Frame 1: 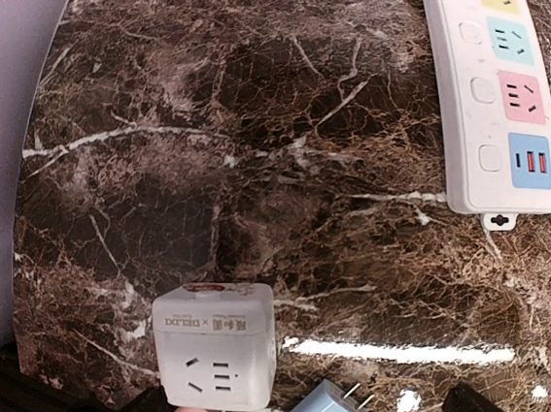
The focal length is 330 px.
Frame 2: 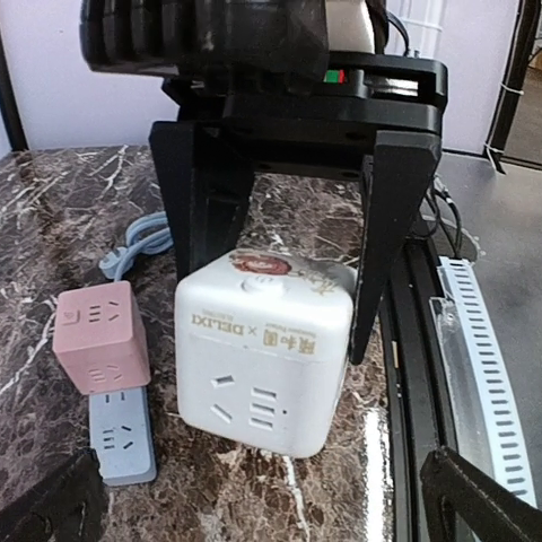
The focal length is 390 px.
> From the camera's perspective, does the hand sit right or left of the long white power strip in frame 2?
right
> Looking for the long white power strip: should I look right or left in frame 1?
right
